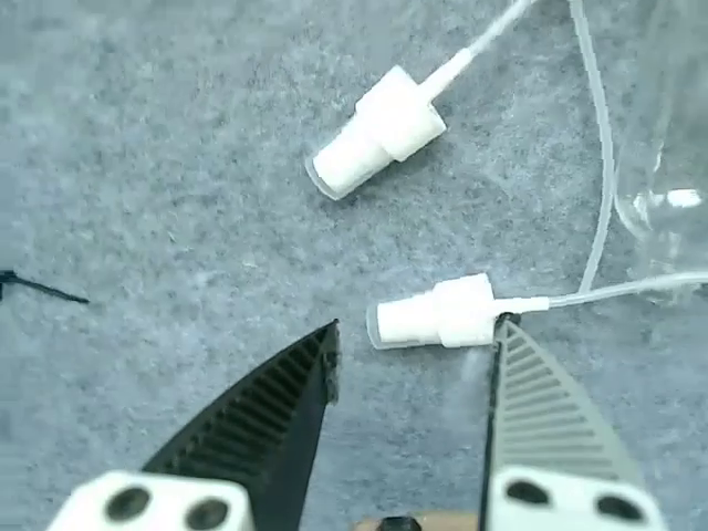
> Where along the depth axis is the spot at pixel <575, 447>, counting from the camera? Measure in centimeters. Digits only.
8.4
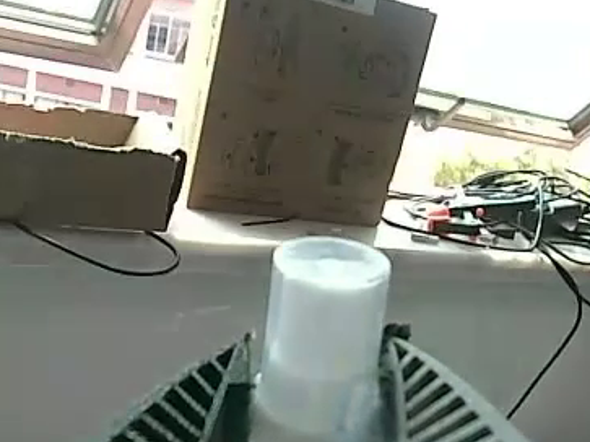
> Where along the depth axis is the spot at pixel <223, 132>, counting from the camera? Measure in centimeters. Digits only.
54.4
